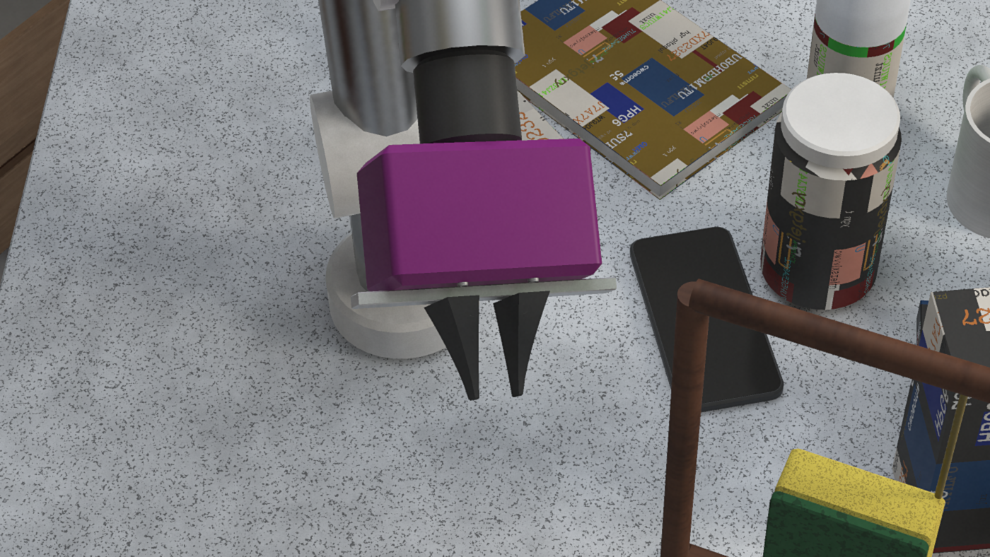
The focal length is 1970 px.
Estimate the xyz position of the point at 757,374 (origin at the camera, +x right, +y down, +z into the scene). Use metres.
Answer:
(0.166, 0.061, 1.247)

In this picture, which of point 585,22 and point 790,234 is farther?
point 585,22

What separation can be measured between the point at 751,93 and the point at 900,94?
0.362 ft

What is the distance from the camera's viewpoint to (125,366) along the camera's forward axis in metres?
1.276

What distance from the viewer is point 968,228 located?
133.0 cm

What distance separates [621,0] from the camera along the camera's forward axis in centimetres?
146.4

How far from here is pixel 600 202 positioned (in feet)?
4.448

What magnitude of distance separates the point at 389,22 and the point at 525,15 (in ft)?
1.191

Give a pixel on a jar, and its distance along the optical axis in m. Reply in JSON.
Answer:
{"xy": [829, 190], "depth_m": 1.195}

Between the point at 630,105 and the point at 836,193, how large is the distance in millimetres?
238

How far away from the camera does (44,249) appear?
1343 millimetres

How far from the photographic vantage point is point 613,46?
4.701 ft

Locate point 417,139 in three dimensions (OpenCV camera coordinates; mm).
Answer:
(-45, -81, 1153)

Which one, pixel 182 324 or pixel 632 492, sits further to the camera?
pixel 182 324

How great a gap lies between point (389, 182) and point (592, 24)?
1.971 feet

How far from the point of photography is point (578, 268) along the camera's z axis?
90.2cm

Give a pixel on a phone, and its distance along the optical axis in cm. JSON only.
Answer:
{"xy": [729, 346], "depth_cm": 126.2}

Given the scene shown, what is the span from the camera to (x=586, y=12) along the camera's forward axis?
1457 mm

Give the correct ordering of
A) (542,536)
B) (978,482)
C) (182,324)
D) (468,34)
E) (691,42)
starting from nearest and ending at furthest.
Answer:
(468,34), (978,482), (542,536), (182,324), (691,42)
